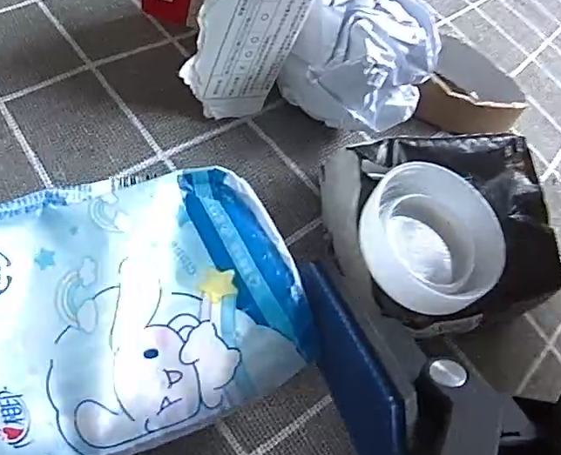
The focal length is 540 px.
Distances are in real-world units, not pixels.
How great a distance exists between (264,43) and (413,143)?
52 millimetres

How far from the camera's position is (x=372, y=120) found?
0.157 meters

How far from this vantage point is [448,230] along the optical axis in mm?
138

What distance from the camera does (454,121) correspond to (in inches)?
7.42

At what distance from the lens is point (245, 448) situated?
0.393 feet

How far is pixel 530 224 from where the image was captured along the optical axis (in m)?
0.149

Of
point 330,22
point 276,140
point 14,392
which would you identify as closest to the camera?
point 14,392

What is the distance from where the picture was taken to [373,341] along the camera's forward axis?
3.80 inches

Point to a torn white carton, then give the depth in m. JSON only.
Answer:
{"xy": [259, 6], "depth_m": 0.127}

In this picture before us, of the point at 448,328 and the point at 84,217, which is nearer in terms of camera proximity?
the point at 84,217

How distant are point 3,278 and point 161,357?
1.47 inches

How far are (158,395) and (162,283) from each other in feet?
0.080

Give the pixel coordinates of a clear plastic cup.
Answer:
(433, 241)

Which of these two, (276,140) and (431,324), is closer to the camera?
(431,324)

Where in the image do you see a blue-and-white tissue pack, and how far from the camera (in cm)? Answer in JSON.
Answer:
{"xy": [128, 319], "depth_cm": 10.7}

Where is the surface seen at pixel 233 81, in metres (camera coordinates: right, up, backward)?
(-0.013, 0.042, -0.150)

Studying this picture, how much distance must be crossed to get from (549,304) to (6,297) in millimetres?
166

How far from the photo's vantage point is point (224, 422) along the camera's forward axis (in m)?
0.121

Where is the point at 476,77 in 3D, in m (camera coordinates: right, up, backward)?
(0.083, 0.056, -0.204)

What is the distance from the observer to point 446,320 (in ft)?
0.426
